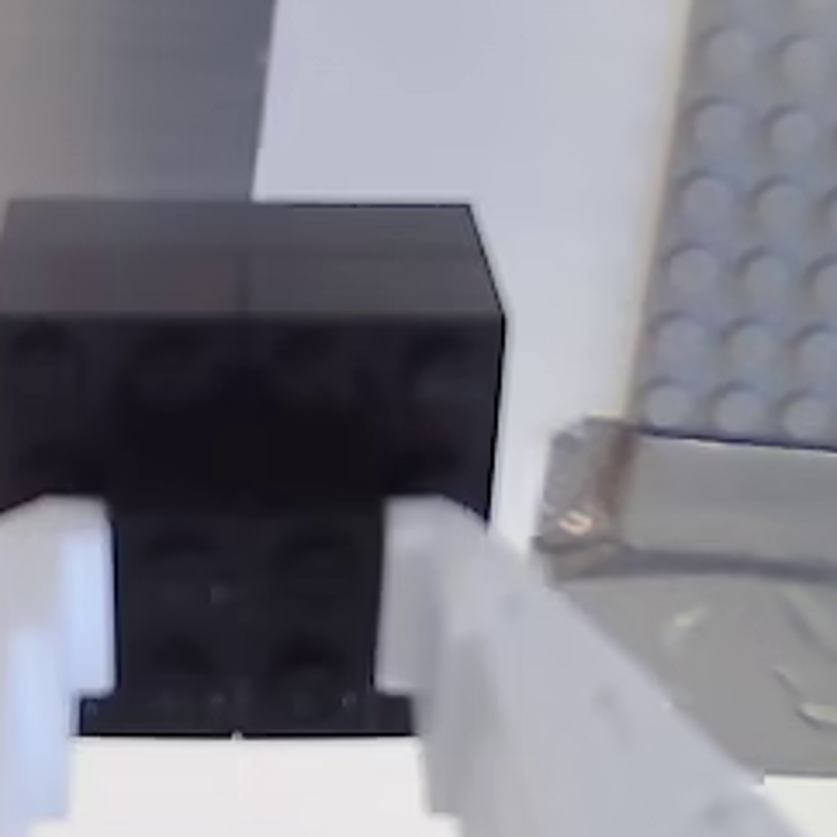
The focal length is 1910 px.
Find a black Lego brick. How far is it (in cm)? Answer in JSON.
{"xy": [243, 371], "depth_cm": 11.8}
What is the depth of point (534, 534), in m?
0.213
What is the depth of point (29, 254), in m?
0.127
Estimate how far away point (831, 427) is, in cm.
20.2
